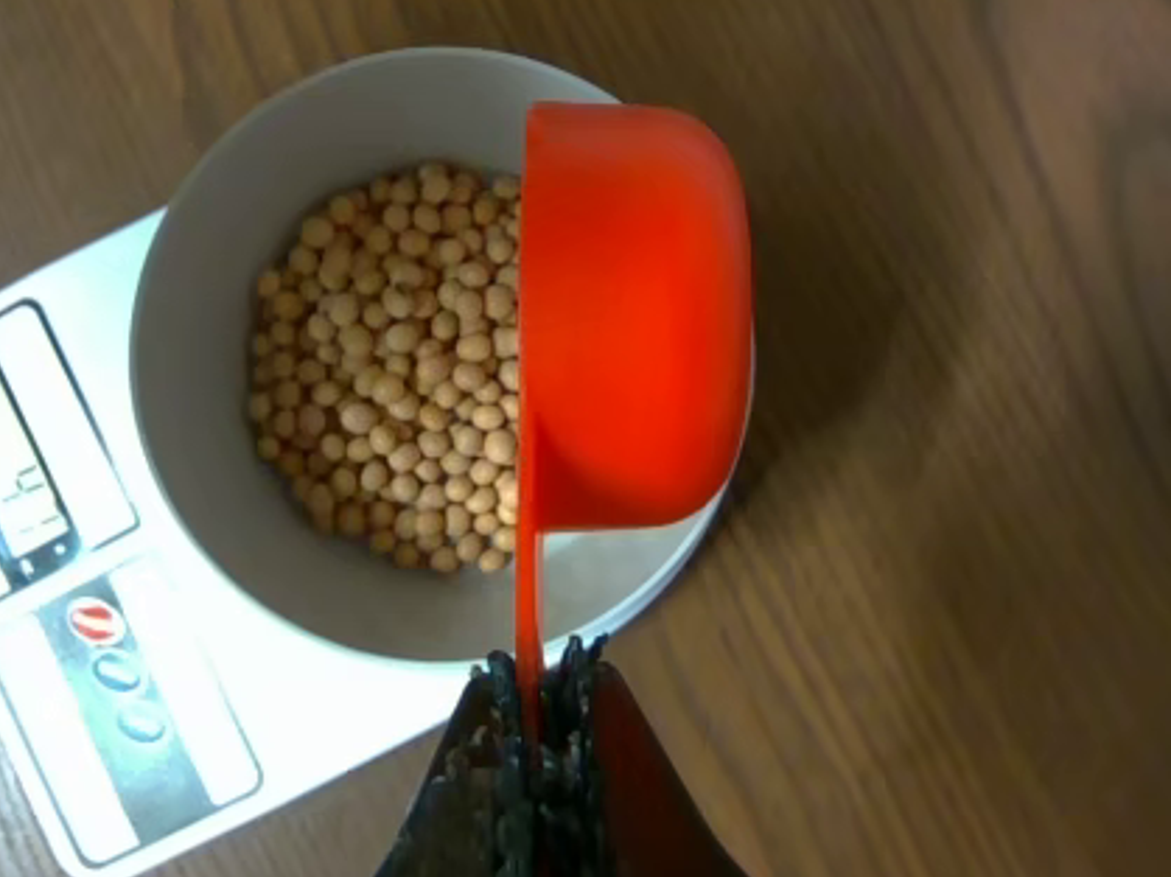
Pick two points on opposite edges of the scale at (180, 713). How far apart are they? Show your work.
Actual size ≈ 15.2 cm
Opposite edges: (14, 283), (283, 802)
Apparent size = √((283 - 14)² + (802 - 283)²) = 585 px
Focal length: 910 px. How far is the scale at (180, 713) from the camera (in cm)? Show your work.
Depth = focal length × actual size / apparent size = 910 × 15.2 / 585 = 23.6 cm
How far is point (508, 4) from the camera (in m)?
0.266
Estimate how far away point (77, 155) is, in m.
0.262
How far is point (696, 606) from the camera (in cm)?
25.3
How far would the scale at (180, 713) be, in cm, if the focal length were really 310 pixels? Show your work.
Depth = focal length × actual size / apparent size = 310 × 15.2 / 585 = 8.1 cm
